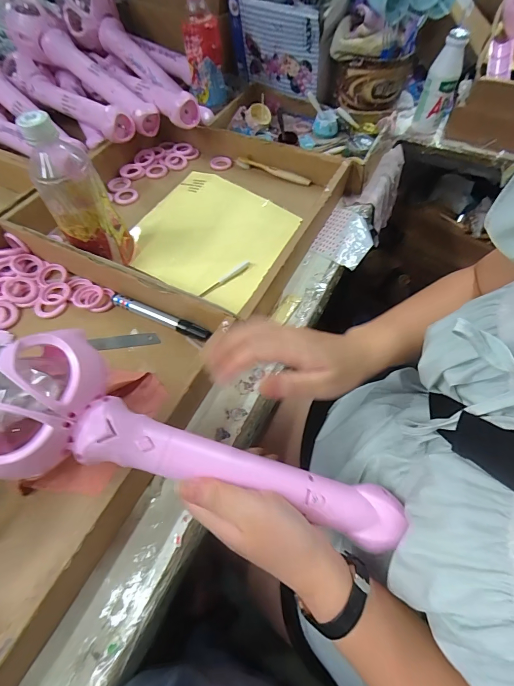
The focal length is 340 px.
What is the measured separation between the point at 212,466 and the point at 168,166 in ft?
1.76

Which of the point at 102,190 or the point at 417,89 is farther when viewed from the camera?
the point at 417,89

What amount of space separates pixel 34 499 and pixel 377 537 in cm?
29.9

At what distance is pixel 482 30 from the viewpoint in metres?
0.72

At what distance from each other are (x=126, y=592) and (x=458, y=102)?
0.89 meters

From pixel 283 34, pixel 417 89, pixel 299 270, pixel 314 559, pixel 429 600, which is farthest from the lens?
pixel 417 89

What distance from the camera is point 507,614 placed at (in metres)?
0.17

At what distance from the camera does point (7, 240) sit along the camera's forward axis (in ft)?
1.53

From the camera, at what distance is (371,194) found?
556 mm

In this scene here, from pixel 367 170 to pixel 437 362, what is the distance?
1.281 feet

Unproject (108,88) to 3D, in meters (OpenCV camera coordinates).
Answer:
(-0.245, -0.420, 0.560)

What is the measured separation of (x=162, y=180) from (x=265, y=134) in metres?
0.22

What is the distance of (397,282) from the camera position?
982 millimetres

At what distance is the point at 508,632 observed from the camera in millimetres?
166

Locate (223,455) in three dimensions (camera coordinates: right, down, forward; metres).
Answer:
(-0.027, 0.090, 0.271)

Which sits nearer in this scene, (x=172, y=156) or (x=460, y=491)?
(x=460, y=491)

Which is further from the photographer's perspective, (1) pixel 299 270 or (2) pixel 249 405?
(1) pixel 299 270

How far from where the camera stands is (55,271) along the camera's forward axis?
1.507 feet

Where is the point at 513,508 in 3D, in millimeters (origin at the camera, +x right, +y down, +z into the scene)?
(143, 92, 189)

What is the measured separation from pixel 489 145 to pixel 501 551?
69.9 centimetres

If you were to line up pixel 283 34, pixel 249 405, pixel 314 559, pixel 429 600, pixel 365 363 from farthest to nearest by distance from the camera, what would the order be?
pixel 283 34
pixel 249 405
pixel 365 363
pixel 314 559
pixel 429 600

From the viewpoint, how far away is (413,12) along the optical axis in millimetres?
545

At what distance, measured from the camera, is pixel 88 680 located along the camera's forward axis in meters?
0.25
